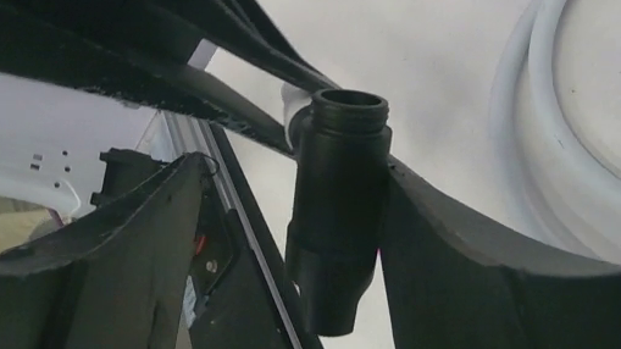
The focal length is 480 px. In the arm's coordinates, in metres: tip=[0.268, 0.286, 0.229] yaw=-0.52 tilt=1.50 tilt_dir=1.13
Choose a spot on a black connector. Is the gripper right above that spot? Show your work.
Black connector: at (342, 184)
Going straight down, the gripper lands at: (578, 273)
Error right in the image: about 0.024 m (measured in the arm's xy plane; from this camera angle, the point appears left of the landing spot)
Error up in the image: about -0.016 m (measured in the arm's xy plane; from this camera angle, the point appears above the landing spot)
Image right, in the arm's axes = (cos(yaw), sin(yaw)) = (cos(-0.52), sin(-0.52)) = (0.868, -0.497)
Image up, in the arm's axes = (-sin(yaw), cos(yaw)) = (0.497, 0.868)
Move = error right * image right + error up * image up = 0.024 * (0.868, -0.497) + (-0.016) * (0.497, 0.868) = (0.013, -0.026) m
Goal = tip + move = (0.268, 0.286) + (0.013, -0.026) = (0.281, 0.260) m
Length of the move = sqrt(0.013^2 + (-0.026)^2) = 0.029 m
Lined up (within 0.02 m)? 0.029 >= 0.02, so no
